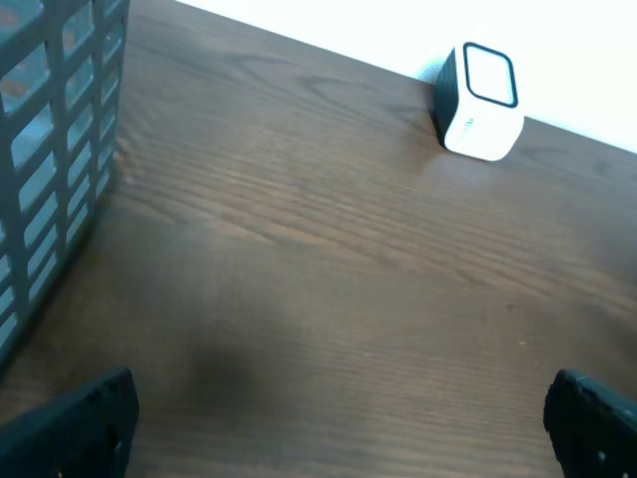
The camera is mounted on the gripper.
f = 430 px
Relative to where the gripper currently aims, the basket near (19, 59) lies 8.9 cm left and 6.5 cm up.
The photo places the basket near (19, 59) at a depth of 12.0 cm.
